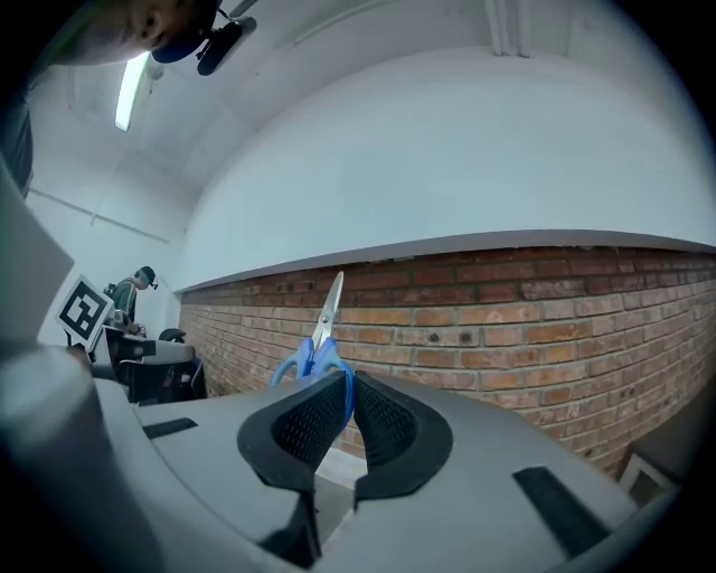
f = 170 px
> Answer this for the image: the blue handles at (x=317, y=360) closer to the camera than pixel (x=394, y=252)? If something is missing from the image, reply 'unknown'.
yep
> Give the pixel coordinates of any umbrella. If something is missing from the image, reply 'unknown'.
unknown
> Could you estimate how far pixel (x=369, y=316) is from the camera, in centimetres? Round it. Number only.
54
